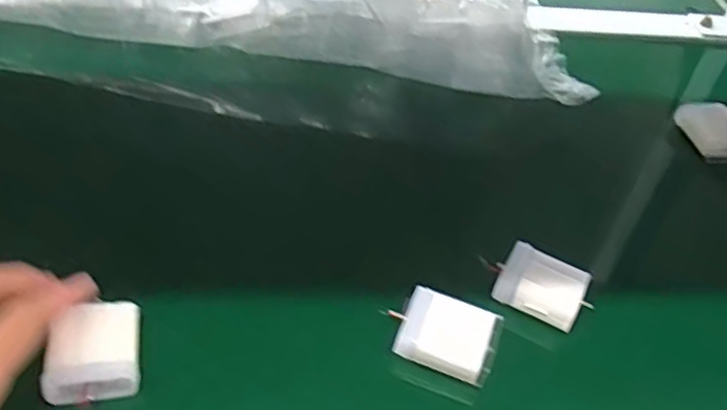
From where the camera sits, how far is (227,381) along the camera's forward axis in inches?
14.58

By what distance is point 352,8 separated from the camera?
548 millimetres

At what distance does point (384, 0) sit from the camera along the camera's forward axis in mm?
553

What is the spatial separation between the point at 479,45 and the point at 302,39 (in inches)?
5.70

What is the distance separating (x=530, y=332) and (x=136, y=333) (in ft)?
0.766

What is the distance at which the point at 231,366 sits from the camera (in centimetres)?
37.1

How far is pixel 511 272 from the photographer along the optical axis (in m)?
0.404

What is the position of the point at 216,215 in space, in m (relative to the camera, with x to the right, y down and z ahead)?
(-0.144, 0.011, 0.666)

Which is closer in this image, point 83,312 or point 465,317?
point 83,312

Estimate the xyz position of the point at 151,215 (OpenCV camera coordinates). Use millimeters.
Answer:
(-199, 10, 641)

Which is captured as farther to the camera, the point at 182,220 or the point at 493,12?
the point at 182,220

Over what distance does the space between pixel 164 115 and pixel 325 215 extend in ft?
0.622

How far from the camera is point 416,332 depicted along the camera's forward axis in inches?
14.46

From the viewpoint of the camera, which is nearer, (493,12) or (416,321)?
(416,321)

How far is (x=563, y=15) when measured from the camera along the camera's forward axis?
65.9 centimetres

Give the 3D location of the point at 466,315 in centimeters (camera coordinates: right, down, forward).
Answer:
(5.8, 6.2, 38.3)

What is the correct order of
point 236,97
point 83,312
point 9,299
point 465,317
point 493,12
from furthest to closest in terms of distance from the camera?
point 236,97 > point 493,12 > point 465,317 > point 83,312 > point 9,299

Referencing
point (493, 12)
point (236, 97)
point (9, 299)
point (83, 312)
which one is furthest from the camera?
point (236, 97)

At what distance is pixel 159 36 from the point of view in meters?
0.574

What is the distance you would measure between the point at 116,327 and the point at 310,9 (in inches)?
11.99

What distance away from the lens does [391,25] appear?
0.556 m

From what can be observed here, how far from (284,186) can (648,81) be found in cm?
43.2

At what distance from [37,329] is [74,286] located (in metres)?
0.034
